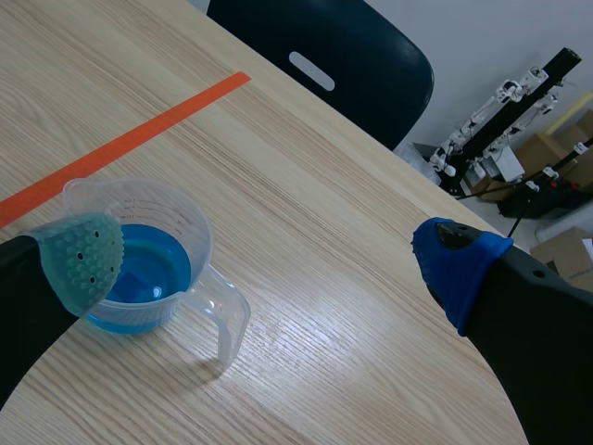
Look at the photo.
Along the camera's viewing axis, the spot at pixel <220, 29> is 21.1 in out.
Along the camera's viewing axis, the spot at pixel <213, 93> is 17.9 in out.
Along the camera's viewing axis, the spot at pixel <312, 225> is 16.0 in out.
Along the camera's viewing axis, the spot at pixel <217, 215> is 14.2 in out.
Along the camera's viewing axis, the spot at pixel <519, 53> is 61.5 in out.
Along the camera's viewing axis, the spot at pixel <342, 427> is 11.8 in out.
